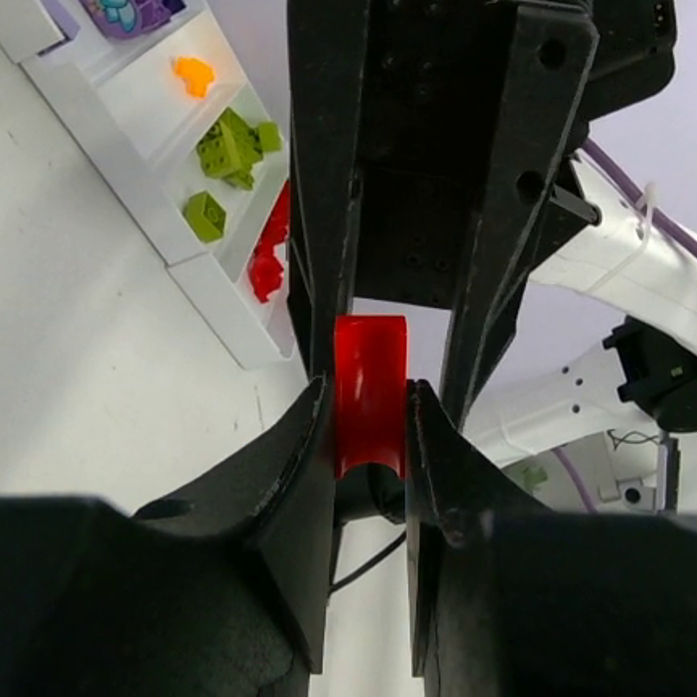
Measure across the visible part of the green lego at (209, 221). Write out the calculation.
True span ≈ 4.0 cm
Edge pixels: (189, 201), (222, 234)
Apparent span = √((222 - 189)² + (234 - 201)²) = 47 px
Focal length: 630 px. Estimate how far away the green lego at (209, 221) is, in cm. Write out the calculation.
Depth = focal length × true span / apparent span = 630 × 4.0 / 47 = 53.6 cm
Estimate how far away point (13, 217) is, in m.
0.387
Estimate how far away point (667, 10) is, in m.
0.224
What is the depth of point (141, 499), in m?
0.420
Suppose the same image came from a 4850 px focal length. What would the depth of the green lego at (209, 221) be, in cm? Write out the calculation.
Depth = focal length × true span / apparent span = 4850 × 4.0 / 47 = 412.8 cm
